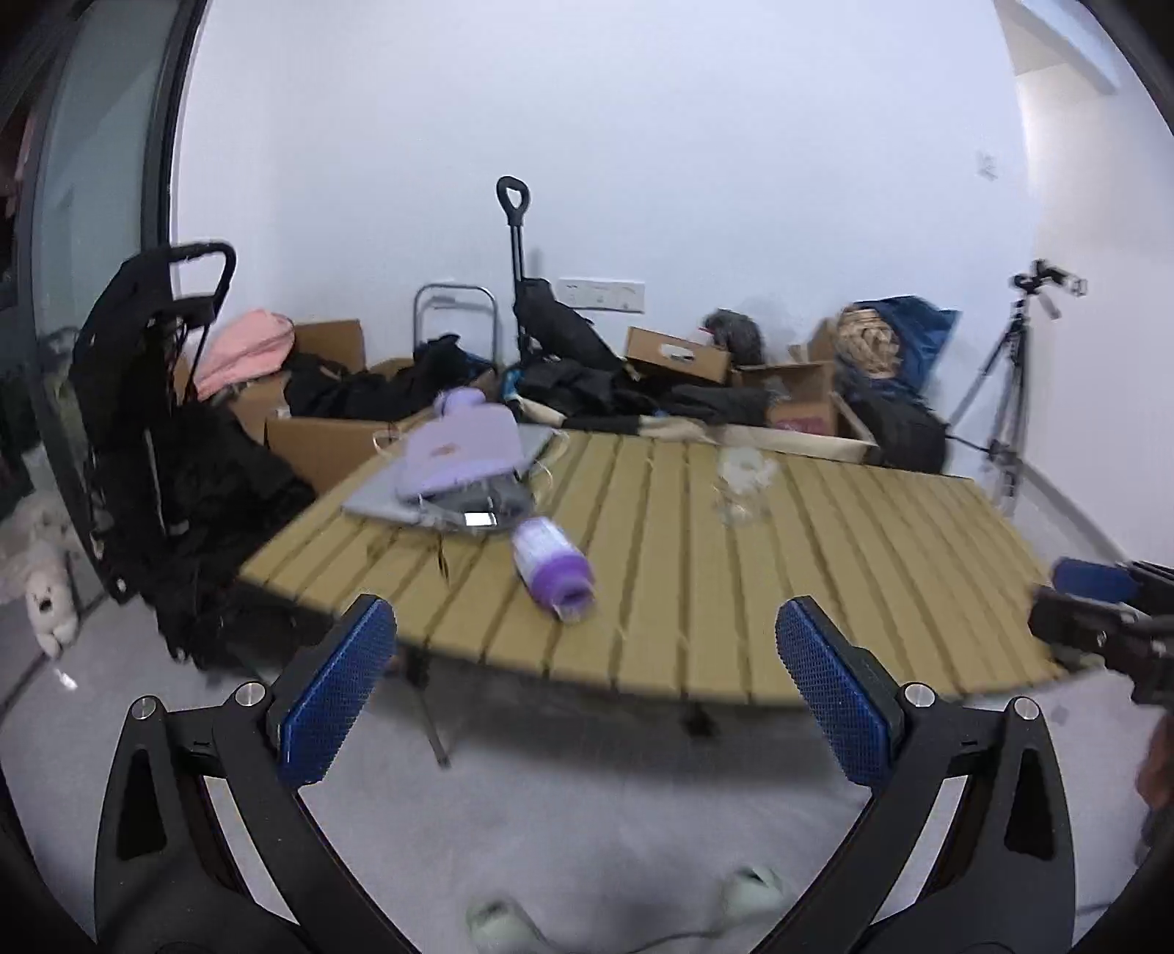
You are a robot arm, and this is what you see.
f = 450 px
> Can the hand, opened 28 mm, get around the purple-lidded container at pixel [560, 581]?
No.
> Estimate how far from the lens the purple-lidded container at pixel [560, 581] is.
The depth is 401 mm.
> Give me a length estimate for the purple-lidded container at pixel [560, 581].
Around 112 mm, longest side.
